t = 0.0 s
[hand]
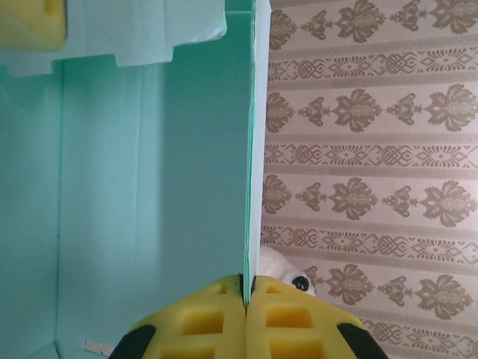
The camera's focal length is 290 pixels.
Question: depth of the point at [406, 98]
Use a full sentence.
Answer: The z-distance from the camera to the point at [406, 98] is 0.444 m.

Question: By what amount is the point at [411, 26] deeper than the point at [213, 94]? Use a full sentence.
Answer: The extra depth of the point at [411, 26] over the point at [213, 94] is 0.302 m.

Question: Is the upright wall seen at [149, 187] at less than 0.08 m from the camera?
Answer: no

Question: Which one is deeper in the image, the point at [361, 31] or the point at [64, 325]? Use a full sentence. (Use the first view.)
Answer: In terms of distance to the camera, between the point at [64, 325] and the point at [361, 31] the larger belongs to the point at [361, 31].

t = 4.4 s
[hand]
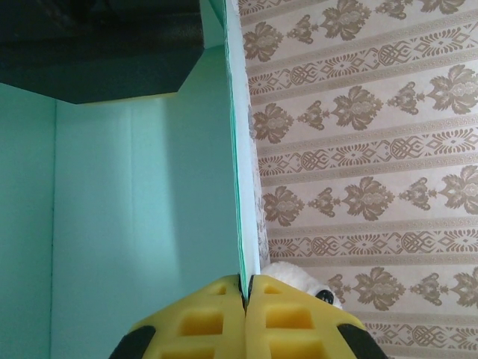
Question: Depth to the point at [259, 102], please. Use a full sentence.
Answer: In this image, the depth of the point at [259, 102] is roughly 0.504 m.

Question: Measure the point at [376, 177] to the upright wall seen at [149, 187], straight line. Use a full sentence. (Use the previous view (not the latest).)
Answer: The straight-line distance between the point at [376, 177] and the upright wall seen at [149, 187] is 0.410 m.

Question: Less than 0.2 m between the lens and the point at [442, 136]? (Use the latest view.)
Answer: no

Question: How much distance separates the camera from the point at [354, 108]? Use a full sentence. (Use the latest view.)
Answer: The camera is separated from the point at [354, 108] by 0.453 m.

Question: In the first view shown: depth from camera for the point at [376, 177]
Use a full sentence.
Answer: The estimated depth of the point at [376, 177] from the camera is 0.460 m.

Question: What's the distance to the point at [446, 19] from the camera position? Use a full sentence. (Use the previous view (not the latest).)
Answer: The camera is separated from the point at [446, 19] by 0.425 m.

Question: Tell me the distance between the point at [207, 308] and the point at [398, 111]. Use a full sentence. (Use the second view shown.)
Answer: The straight-line distance between the point at [207, 308] and the point at [398, 111] is 0.456 m.

